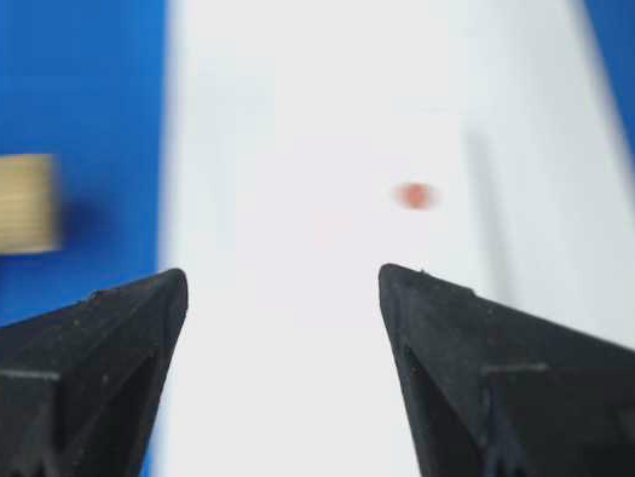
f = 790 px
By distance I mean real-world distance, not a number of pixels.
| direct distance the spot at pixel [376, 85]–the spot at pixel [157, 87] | 4.3 in. |
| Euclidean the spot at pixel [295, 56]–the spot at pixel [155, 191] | 4.1 in. |
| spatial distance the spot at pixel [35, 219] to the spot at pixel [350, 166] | 5.6 in. |
